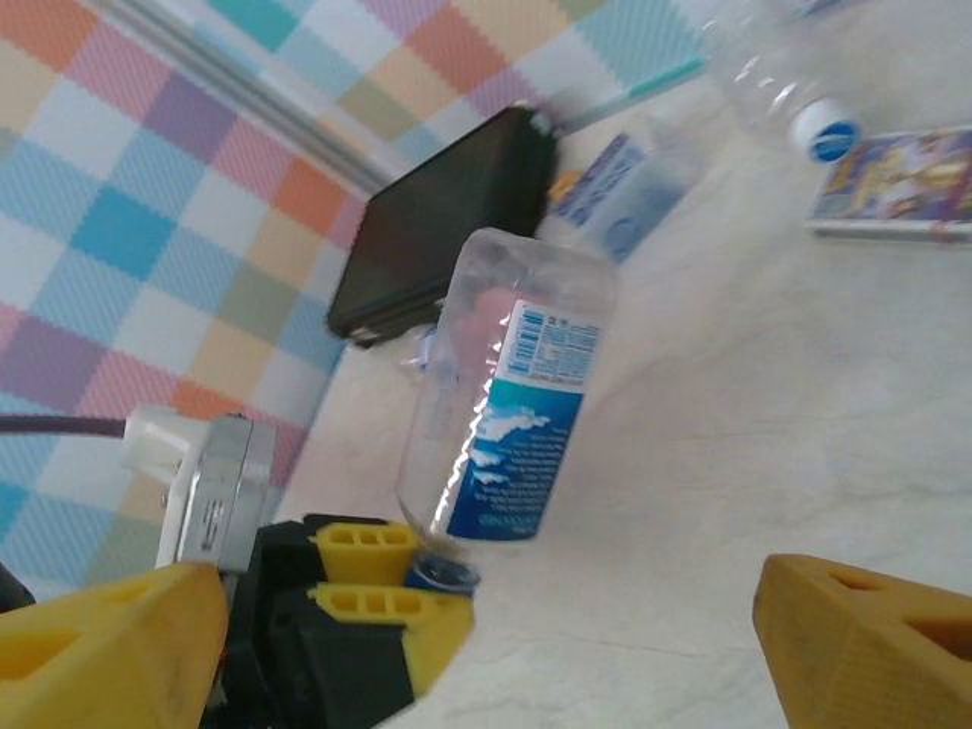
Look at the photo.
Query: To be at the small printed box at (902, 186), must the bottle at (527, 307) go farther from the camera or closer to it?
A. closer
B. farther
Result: B
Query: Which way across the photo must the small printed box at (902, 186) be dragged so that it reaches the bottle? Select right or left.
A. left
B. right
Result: A
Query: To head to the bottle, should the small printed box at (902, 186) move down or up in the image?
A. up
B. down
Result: B
